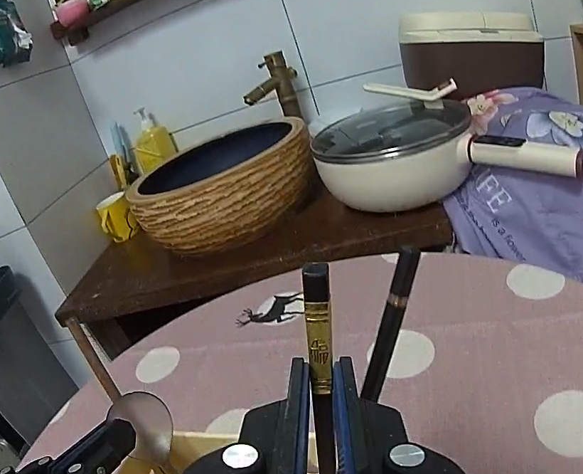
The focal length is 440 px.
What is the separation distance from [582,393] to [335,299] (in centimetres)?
32.3

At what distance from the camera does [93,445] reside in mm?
175

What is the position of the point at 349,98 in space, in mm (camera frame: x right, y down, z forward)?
(137, -337, 1021)

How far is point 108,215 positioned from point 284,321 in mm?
659

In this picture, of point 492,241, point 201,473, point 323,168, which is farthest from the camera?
point 323,168

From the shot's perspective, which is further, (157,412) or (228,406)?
(228,406)

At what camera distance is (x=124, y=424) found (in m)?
0.199

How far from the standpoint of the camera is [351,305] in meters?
0.530

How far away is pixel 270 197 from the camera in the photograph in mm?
743

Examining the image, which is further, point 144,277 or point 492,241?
point 144,277

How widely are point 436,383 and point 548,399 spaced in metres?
0.109

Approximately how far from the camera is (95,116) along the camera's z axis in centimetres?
109.4

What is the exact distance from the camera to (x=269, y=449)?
8.3 centimetres

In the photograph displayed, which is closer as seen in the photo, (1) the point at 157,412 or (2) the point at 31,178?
(1) the point at 157,412

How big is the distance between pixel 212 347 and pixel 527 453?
397 millimetres

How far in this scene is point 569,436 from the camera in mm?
272

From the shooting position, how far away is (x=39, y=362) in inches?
36.24

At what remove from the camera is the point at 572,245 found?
535mm

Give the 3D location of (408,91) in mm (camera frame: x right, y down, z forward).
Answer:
(191, -243, 679)

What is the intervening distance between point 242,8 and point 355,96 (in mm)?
347

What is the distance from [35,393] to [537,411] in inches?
40.68

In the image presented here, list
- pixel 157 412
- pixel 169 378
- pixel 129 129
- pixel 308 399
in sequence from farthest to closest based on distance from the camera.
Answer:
pixel 129 129 → pixel 169 378 → pixel 157 412 → pixel 308 399

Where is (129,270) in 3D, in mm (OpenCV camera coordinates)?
(-343, 67, 877)
